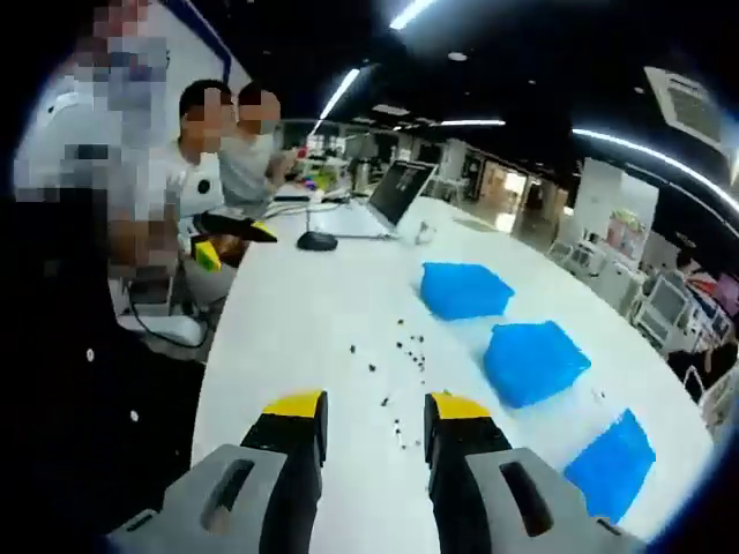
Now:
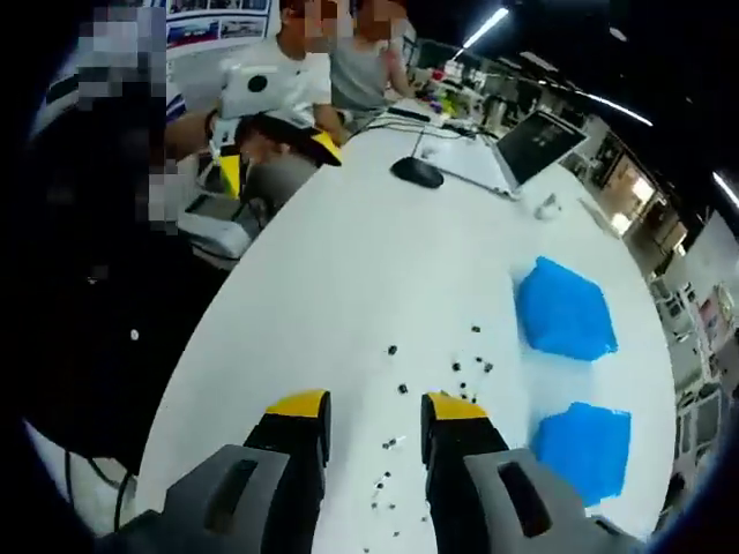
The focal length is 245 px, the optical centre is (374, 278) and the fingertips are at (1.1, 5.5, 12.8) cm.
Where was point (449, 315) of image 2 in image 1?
[379, 324]
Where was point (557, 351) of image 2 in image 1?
[468, 315]
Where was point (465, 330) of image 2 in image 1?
[394, 325]
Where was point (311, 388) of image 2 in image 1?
[305, 390]
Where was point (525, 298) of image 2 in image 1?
[426, 293]
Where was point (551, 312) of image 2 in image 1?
[447, 290]
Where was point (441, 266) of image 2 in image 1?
[359, 296]
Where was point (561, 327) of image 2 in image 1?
[462, 298]
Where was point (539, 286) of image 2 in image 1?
[433, 281]
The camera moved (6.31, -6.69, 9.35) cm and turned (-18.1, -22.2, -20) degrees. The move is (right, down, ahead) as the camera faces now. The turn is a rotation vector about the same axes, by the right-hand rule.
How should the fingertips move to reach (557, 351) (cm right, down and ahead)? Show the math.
In image 1: (468, 315)
Lens distortion: too large to triangulate
Depth by eye: about 24.1 cm
Right of the camera: about 23.6 cm
Down from the camera: about 9.4 cm
Offset = (right, down, depth) - fingertips = (23.6, 9.4, 24.1) - (1.1, 5.5, 12.8) = (22.5, 3.9, 11.3) cm
Would closing now pinch that exact spot? no
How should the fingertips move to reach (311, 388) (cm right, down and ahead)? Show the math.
In image 1: (305, 390)
Lens distortion: small
Without the rotation = (305, 390) rotated by (18.1, 22.2, 20) degrees = (385, 293)
Parallax in y = 293 - 388 = -95 px
Pixels from centre = 293 - 278 = 15 px
Depth = (focal length * move down - pixels from centre * move ahead) / parallax = (245 * (-6.69) - 15 * 9.35) / (-95) = (-1639.05 - 140.25) / (-95) = -1779.3 / (-95) = 18.7 cm
Right of the camera: about -5.4 cm
Down from the camera: about 9.3 cm
Offset = (right, down, depth) - fingertips = (-5.4, 9.3, 18.7) - (1.1, 5.5, 12.8) = (-6.5, 3.8, 5.9) cm
Would closing now pinch that exact spot? no
